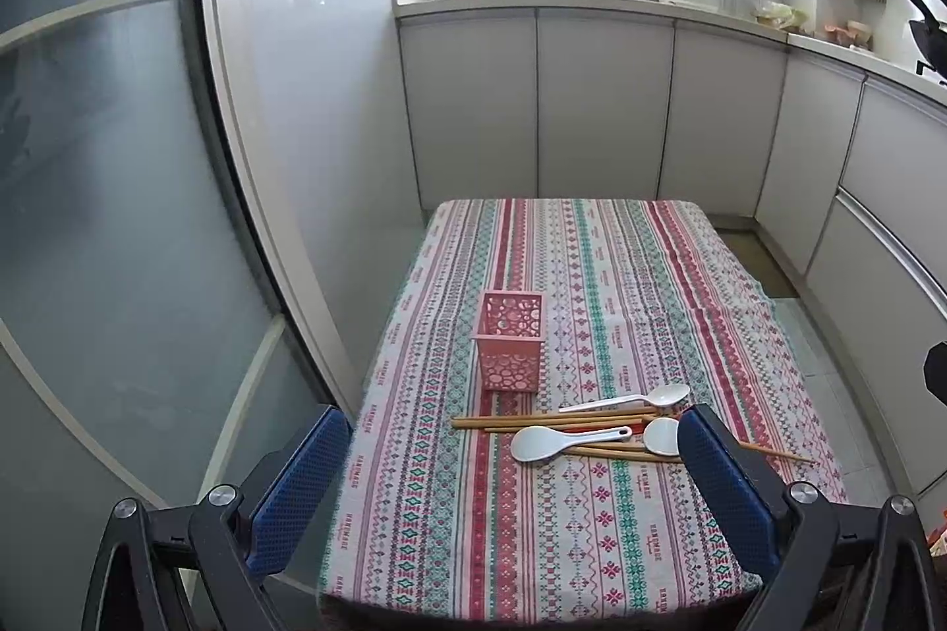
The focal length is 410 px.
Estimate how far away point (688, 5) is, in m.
1.249
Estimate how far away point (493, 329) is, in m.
0.504
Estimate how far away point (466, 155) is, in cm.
123.3
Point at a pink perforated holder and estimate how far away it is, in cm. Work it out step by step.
Location: (511, 319)
Opposite edges: (505, 391), (510, 291)
Size in pixels = √((510 - 505)² + (391 - 291)²) = 100 px
True size ≈ 12.0 cm
Distance from the camera = focal length · true size / size in pixels = 410 · 12.0 / 100 = 49.2 cm
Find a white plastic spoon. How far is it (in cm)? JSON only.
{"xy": [660, 432], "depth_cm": 42.3}
